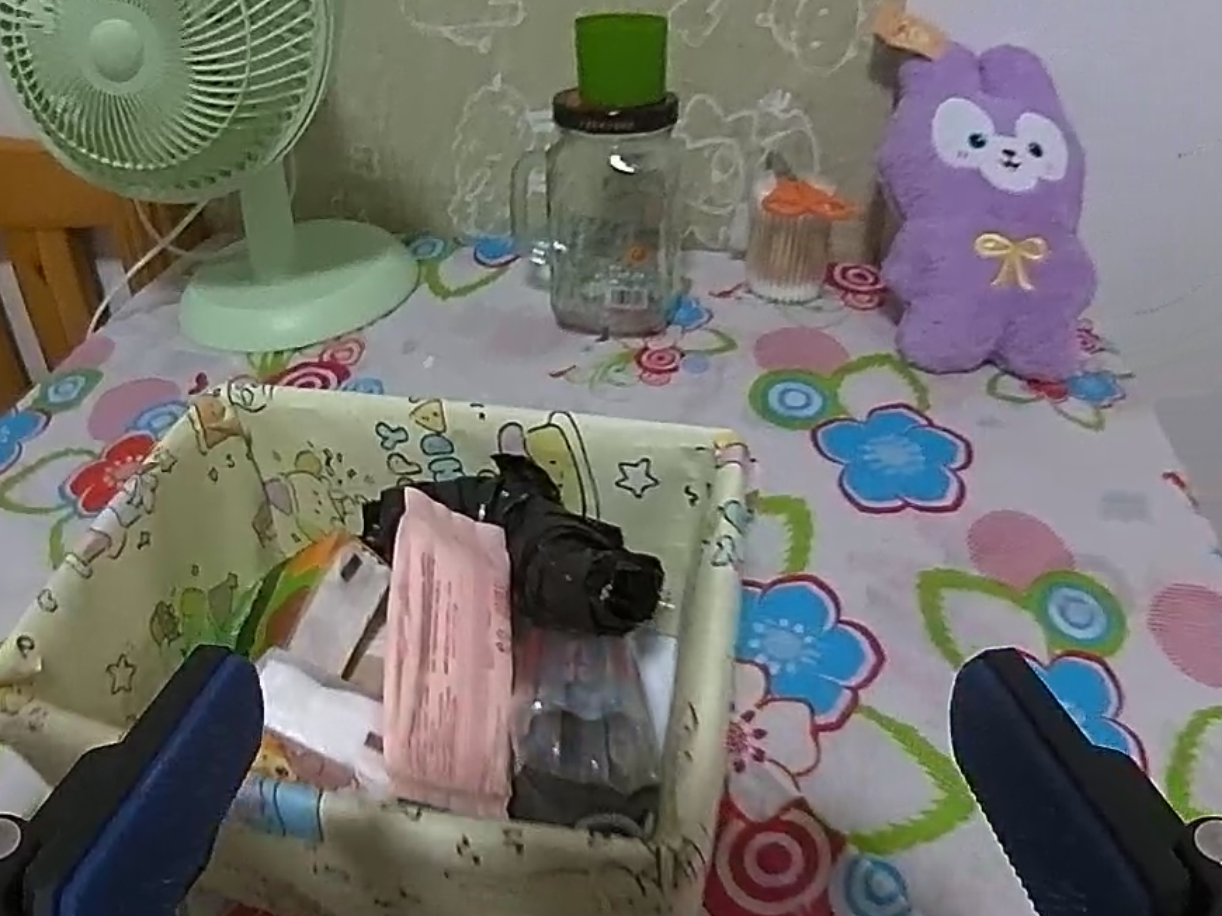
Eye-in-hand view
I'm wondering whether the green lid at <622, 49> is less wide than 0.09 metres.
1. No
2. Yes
2
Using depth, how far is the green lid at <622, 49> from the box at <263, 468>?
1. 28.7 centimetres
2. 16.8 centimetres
1
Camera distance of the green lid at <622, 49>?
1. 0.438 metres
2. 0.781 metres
1
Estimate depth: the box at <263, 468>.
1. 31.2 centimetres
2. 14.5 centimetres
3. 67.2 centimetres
1
